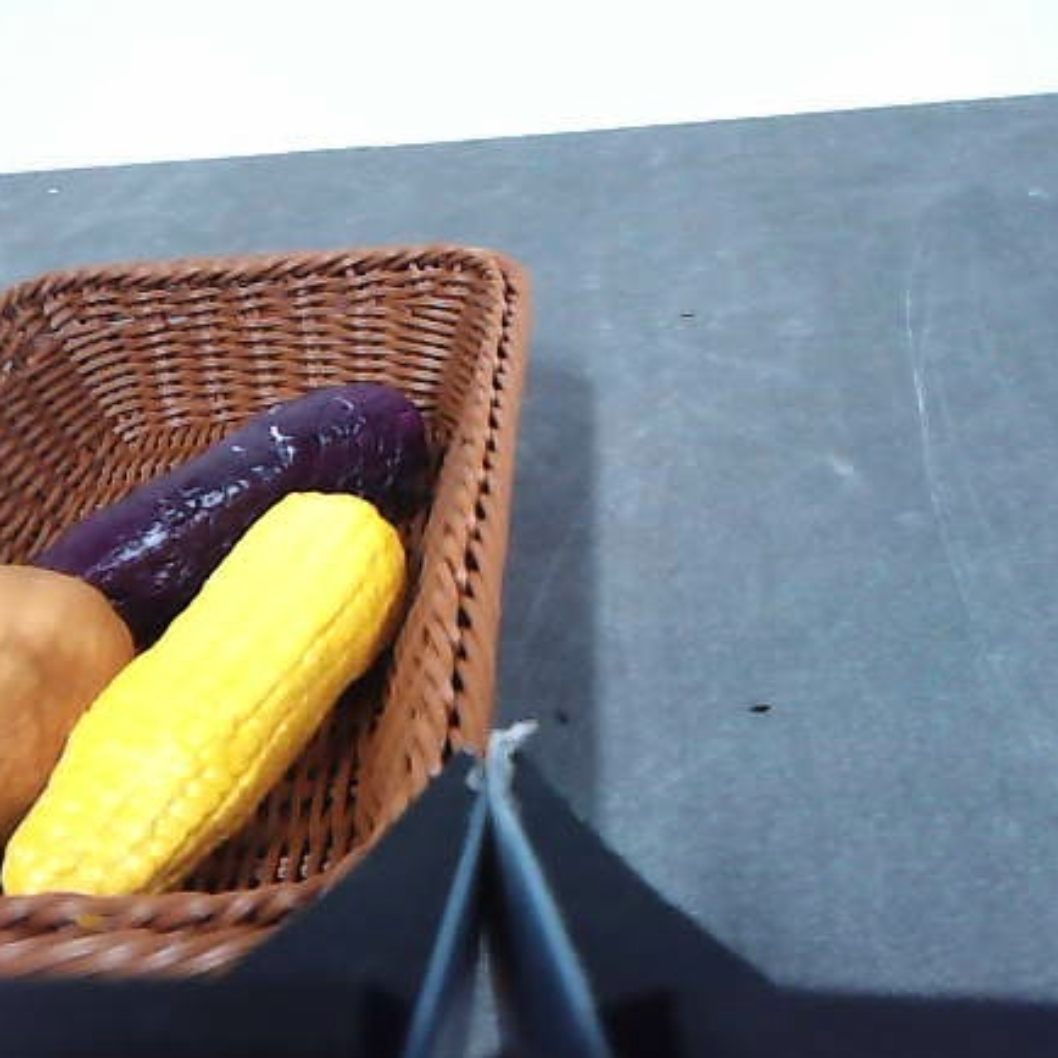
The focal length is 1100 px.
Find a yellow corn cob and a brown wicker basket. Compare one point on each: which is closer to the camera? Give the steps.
Yellow corn cob: at (186, 739), depth ≈ 23.2 cm
Brown wicker basket: at (84, 381), depth ≈ 40.7 cm
Compare the depths: 23.2 < 40.7
Closer: yellow corn cob
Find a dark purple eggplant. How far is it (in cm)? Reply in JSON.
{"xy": [349, 440], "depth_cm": 33.1}
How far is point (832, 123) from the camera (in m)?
0.668
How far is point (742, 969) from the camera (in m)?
0.084
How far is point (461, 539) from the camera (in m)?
0.259
